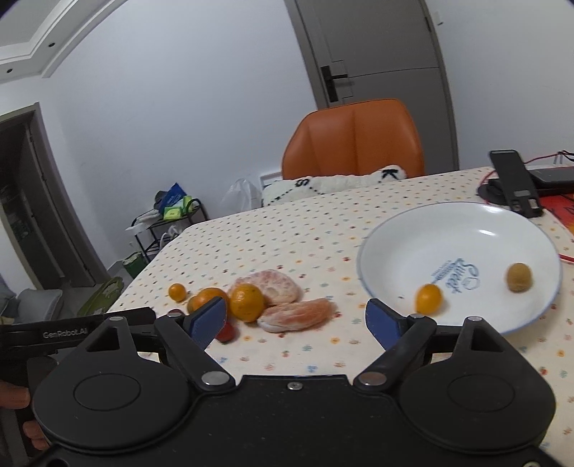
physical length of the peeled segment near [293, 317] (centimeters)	7.5
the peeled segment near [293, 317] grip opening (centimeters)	2.6
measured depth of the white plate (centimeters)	26.6
